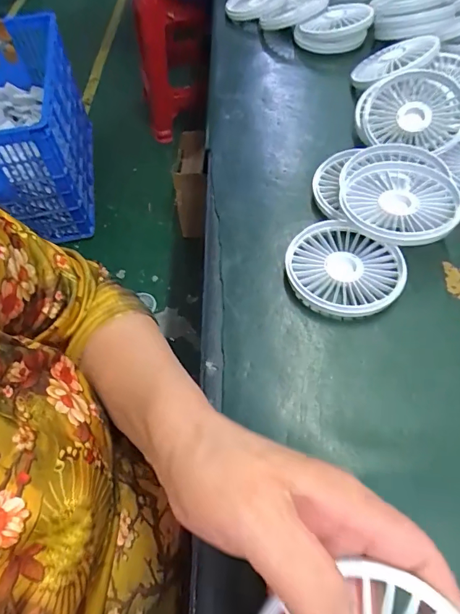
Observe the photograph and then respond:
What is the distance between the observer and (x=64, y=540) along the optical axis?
204 millimetres

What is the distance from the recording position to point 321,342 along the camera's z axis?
30.1 centimetres

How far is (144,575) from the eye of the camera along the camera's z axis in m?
0.27

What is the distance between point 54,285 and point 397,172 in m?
0.29

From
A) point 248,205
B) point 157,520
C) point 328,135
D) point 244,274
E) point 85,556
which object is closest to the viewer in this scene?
point 85,556

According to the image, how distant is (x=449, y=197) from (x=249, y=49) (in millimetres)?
355

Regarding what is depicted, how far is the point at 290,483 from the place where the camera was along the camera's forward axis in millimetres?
158

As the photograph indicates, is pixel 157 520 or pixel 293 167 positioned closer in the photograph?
pixel 157 520

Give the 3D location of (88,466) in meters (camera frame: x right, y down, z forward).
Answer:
(-0.074, 0.084, 0.220)

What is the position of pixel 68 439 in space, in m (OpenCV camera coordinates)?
(-0.083, 0.068, 0.215)

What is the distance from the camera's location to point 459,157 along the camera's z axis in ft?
1.30

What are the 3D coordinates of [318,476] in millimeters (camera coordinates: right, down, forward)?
(34, 66, 164)

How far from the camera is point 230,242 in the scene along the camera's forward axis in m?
0.36

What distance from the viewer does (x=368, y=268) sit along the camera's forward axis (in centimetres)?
32.9

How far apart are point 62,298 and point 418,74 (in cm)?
38.9

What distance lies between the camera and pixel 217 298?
1.082ft

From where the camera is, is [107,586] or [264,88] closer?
[107,586]

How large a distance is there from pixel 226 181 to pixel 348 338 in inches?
7.50

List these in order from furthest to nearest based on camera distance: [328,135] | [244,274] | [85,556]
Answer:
[328,135], [244,274], [85,556]

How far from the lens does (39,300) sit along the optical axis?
0.851 ft

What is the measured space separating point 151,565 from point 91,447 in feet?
0.35

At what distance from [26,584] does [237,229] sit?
279 millimetres

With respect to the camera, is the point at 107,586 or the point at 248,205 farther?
the point at 248,205
